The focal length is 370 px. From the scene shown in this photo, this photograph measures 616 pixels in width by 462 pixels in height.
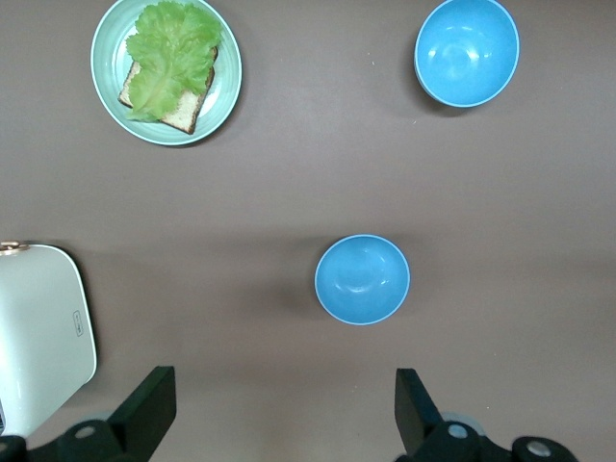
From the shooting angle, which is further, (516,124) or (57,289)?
(516,124)

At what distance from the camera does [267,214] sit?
55.4 cm

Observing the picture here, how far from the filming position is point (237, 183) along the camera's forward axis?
54.4cm

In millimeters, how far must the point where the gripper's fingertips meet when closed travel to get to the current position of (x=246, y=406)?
513

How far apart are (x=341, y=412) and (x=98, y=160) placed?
546mm

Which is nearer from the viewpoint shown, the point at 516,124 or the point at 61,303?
the point at 61,303

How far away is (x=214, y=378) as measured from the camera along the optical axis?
23.82 inches

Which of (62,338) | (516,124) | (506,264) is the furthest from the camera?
(506,264)

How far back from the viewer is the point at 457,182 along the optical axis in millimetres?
550

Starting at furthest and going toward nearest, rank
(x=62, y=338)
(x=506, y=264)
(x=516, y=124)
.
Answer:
(x=506, y=264) > (x=516, y=124) > (x=62, y=338)

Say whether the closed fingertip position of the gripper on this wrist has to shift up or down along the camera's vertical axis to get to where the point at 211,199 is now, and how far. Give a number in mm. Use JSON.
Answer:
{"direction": "up", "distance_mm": 114}

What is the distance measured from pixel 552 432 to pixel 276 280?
54.6cm

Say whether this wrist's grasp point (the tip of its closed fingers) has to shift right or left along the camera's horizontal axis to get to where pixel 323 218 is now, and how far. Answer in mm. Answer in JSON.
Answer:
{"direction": "right", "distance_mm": 29}

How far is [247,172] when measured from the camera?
1.776 ft

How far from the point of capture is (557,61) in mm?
519

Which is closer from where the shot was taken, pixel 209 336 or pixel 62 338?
pixel 62 338

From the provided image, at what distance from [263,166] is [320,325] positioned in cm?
26.2

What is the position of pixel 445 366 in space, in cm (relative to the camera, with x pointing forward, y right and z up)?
(60.8, 22.0, -21.5)

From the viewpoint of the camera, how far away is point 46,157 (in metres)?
0.531

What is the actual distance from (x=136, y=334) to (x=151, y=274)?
4.09 inches

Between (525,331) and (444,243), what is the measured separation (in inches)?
8.09

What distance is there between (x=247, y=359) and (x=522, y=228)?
47.4 cm

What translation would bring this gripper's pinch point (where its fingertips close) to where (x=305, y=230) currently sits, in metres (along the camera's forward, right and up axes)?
(0.395, 0.002, 0.069)

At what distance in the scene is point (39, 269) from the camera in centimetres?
48.9

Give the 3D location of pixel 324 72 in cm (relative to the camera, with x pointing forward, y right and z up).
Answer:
(51.7, 1.9, 22.6)

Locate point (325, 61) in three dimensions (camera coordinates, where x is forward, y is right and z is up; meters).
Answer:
(0.514, 0.020, 0.241)

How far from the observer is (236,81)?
500mm
